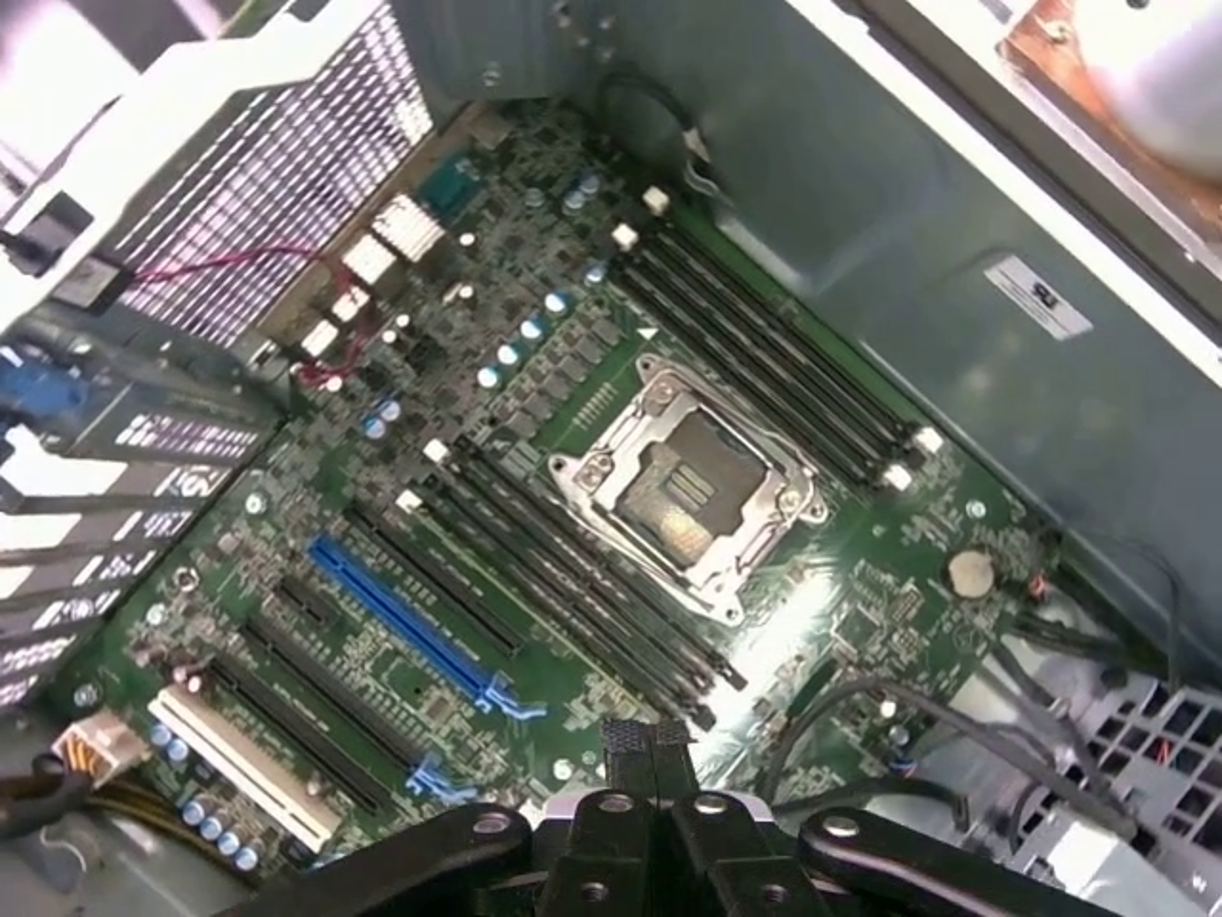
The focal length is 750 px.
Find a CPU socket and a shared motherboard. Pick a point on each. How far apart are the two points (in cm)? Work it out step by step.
CPU socket: at (694, 491), depth ≈ 31.4 cm
Shared motherboard: at (587, 482), depth ≈ 30.9 cm
Offset across the image ≈ 4.5 cm
Depth offset = 31.4 − 30.9 = 0.5 cm
Distance = √(offset across the image² + depth offset²) = √(4.5² + 0.5²) = 4.5 cm
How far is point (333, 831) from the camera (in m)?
0.29
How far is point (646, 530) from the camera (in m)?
0.31
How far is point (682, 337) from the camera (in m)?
0.32
